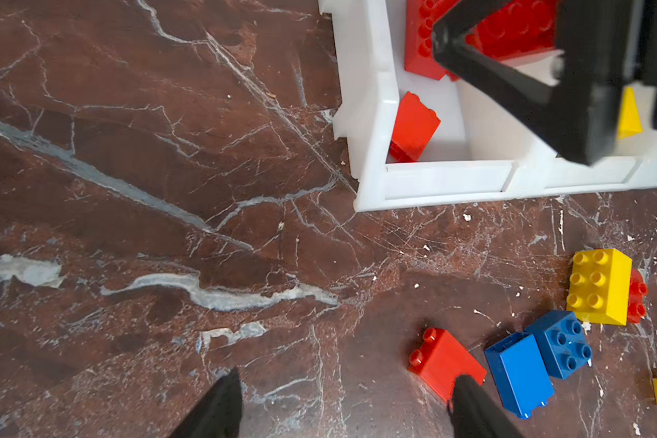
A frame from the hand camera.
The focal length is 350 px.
<question>If this photo were rotated 90 degrees clockwise, would the red lego seen at (442, 361) end up above or below the yellow brick seen at (601, 270)?
A. above B. below</question>
<answer>A.</answer>
<question>If the picture were reflected across its vertical centre line, is the red lego seen at (442, 361) then to the right or left of the yellow brick seen at (601, 270)?
A. left B. right</question>
<answer>B.</answer>
